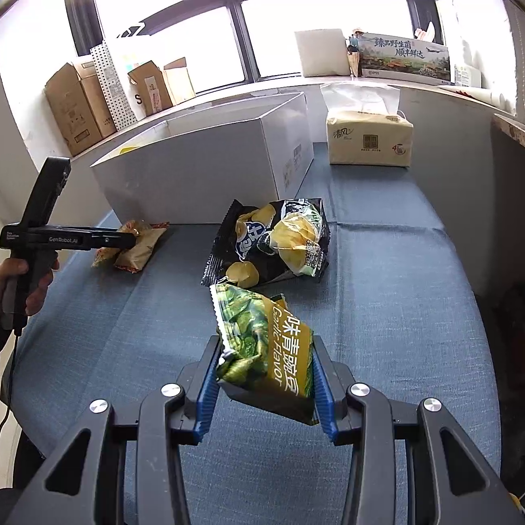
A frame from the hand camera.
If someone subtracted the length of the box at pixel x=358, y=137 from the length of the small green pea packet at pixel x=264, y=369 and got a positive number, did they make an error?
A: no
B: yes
B
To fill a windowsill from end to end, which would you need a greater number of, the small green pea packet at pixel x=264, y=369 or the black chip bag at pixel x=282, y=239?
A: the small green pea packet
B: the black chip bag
A
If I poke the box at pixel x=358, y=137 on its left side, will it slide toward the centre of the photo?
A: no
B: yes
A
